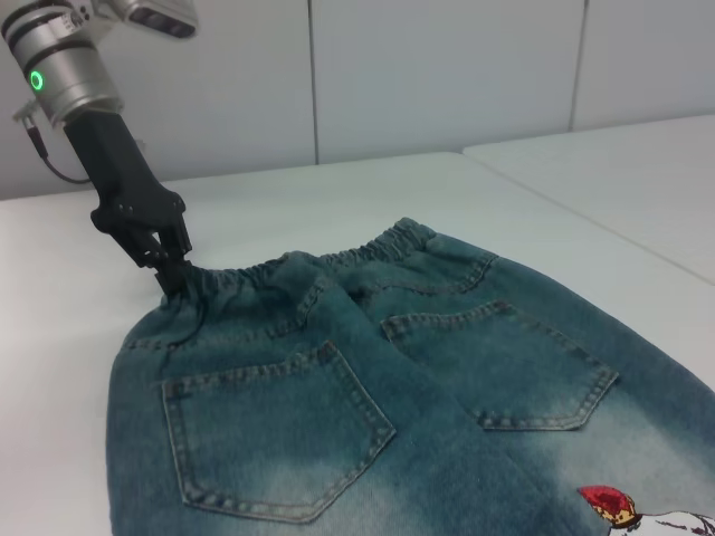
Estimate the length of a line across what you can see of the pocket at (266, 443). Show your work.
True span: about 11.6 cm
Edge pixels: (175, 465), (383, 416)
Apparent span = sqrt((383 - 175)^2 + (465 - 416)^2) = 214 px
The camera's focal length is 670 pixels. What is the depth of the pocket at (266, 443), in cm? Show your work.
Distance = focal length * true span / apparent span = 670 * 11.6 / 214 = 36.3 cm
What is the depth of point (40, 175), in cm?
76.6
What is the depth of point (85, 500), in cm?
34.6
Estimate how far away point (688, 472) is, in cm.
35.3
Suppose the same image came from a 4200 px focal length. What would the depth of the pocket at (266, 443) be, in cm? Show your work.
Distance = focal length * true span / apparent span = 4200 * 11.6 / 214 = 227.7 cm
